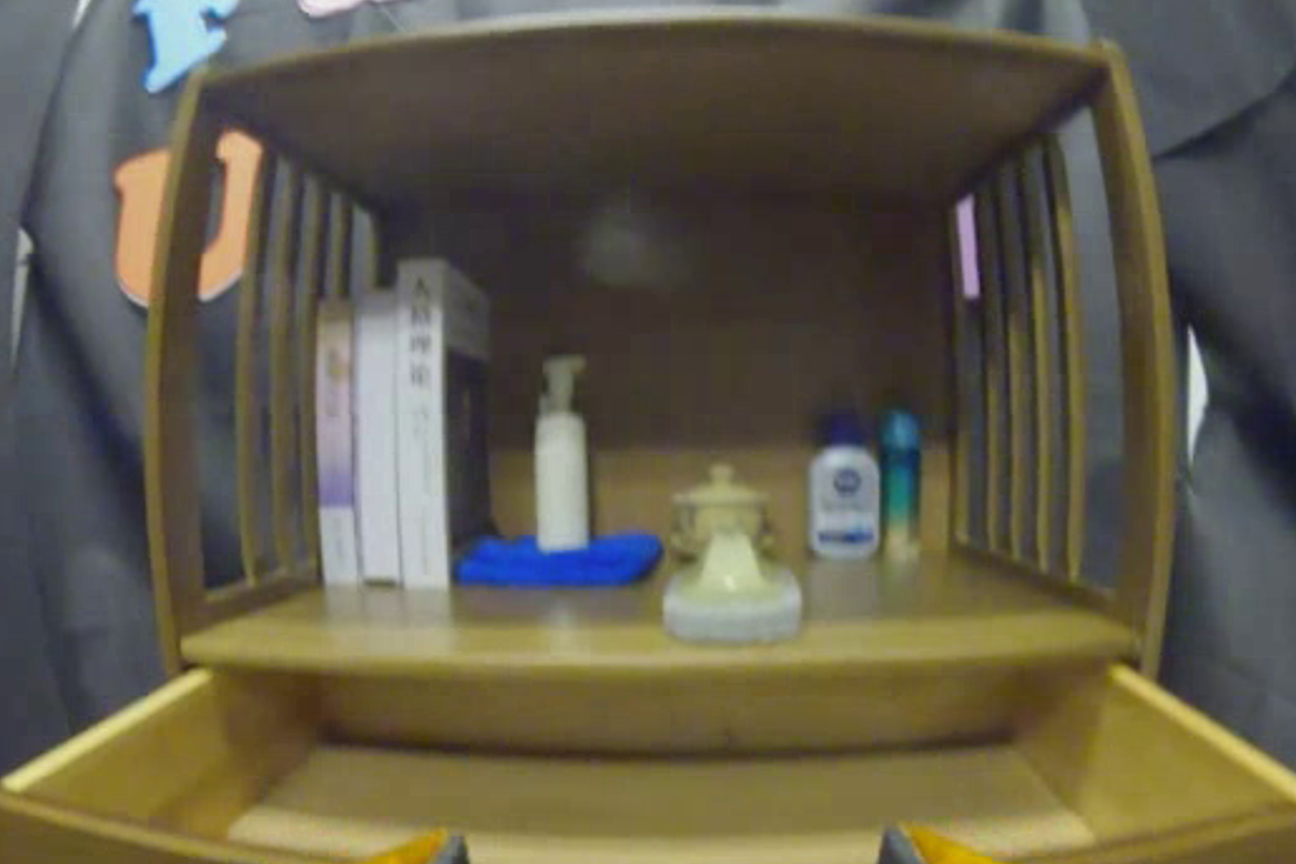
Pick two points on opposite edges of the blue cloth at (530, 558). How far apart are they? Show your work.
Real size ~ 14.9 cm
Edges: (460, 558), (659, 558)
Size in the image = 659 - 460 = 199 px
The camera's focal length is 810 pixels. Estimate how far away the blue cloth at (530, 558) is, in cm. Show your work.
Distance = focal length * real size / size in the image = 810 * 14.9 / 199 = 60.6 cm
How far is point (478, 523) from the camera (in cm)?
67.4
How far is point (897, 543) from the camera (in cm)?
71.1
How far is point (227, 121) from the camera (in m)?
0.402
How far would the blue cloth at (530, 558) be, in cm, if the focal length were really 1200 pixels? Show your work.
Distance = focal length * real size / size in the image = 1200 * 14.9 / 199 = 89.8 cm
